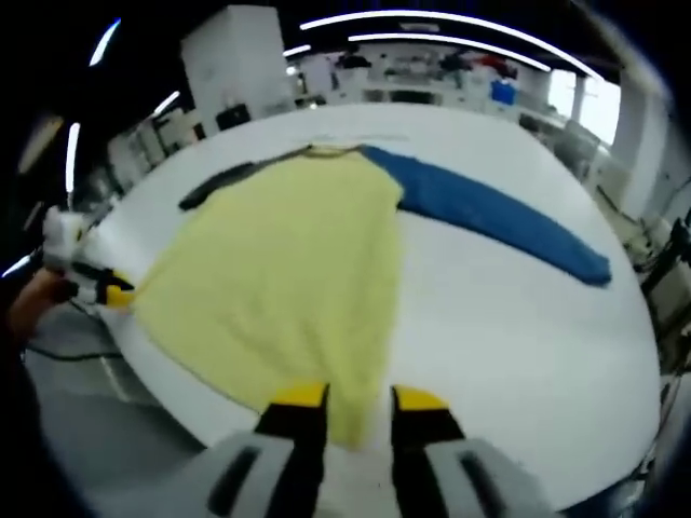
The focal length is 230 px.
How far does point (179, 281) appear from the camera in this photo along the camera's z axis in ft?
0.728

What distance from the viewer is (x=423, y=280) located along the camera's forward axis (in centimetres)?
18.5

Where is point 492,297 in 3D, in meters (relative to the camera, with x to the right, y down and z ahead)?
(0.117, 0.015, 0.166)

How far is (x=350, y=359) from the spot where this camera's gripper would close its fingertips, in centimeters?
2.6

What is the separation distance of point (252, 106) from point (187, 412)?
3071 mm

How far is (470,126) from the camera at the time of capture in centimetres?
50.6

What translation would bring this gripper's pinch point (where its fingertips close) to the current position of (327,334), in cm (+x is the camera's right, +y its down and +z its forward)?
(-3.1, -1.5, 3.6)

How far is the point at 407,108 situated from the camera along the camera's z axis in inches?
27.09

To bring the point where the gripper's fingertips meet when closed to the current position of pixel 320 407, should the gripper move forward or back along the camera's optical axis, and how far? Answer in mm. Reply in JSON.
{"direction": "back", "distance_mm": 42}

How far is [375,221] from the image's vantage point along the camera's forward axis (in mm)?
234

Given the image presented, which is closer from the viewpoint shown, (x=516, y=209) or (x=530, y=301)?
(x=530, y=301)

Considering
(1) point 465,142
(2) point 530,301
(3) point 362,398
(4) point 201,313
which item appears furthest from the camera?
(1) point 465,142

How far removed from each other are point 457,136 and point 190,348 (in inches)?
25.09

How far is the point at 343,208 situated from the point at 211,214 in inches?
8.78

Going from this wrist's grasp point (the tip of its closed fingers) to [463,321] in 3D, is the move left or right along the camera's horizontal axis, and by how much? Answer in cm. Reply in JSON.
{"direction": "right", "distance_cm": 7.2}

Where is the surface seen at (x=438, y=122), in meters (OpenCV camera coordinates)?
(0.252, -0.472, 0.524)

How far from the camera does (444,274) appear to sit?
0.611ft

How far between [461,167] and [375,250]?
24.6 cm

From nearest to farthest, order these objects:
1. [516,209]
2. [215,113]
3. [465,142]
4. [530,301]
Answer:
[530,301] → [516,209] → [465,142] → [215,113]

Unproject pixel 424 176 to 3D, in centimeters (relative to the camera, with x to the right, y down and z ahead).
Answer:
(10.1, -14.9, 29.1)

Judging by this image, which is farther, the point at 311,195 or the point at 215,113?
the point at 215,113

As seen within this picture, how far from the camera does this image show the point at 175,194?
1.437 ft

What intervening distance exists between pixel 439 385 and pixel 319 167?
0.348 metres

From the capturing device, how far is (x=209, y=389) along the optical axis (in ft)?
0.463

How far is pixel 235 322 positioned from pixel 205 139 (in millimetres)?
1597

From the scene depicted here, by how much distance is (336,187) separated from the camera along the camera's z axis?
288 millimetres

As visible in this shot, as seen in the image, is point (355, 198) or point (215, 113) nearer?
point (355, 198)
